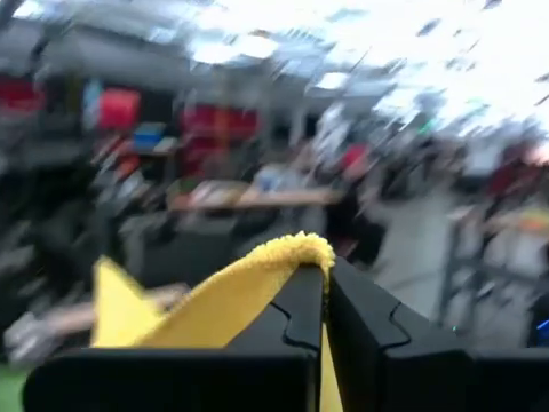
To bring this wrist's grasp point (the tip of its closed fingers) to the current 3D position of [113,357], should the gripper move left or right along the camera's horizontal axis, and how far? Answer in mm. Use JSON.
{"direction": "left", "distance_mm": 29}

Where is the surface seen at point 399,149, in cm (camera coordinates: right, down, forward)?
(128.0, -57.8, 375.2)

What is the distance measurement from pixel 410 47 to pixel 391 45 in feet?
0.609

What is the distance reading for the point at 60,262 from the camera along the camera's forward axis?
0.317 meters

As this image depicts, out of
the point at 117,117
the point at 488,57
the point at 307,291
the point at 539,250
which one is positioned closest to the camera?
the point at 307,291

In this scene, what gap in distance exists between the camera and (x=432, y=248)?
10.967ft

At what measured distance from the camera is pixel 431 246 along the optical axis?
335.9 centimetres

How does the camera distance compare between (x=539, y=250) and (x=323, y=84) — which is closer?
(x=539, y=250)

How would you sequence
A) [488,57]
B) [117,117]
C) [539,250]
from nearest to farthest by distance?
1. [539,250]
2. [117,117]
3. [488,57]

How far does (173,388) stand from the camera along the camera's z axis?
36 millimetres

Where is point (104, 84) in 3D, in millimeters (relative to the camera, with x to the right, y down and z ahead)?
(-1453, -1043, 3199)

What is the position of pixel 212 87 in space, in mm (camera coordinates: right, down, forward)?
(-611, -1165, 3668)

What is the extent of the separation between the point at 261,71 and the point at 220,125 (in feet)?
2.409

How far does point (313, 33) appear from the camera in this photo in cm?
373.6

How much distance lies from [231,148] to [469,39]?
8.439 feet

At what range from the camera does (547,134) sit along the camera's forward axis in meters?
3.336

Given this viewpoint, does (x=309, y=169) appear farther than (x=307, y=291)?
Yes

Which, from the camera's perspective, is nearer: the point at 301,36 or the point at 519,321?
the point at 519,321

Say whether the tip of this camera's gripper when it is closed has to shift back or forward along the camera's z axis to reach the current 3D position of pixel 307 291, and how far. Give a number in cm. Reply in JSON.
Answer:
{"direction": "back", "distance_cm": 2.8}

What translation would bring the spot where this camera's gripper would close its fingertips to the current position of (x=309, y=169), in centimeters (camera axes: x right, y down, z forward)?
(32.5, -36.6, 346.9)

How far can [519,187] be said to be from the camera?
3160mm

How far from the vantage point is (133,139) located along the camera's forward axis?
3.235 m

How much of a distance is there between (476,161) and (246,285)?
4.043 meters

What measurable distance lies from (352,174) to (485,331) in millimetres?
1790

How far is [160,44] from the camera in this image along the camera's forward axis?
3.538 meters

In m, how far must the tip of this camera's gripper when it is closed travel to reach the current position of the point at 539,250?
2.730

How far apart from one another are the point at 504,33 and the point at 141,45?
343.8 centimetres
